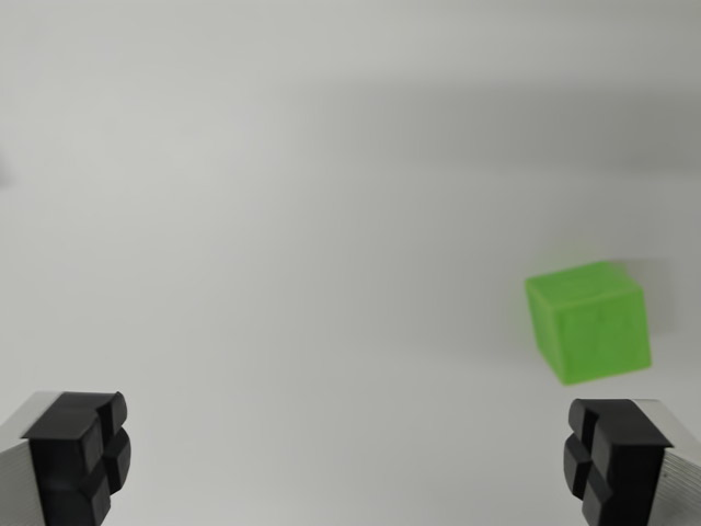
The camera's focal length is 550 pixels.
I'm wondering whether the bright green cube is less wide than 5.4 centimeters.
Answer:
No.
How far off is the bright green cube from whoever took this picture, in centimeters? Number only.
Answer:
31.7
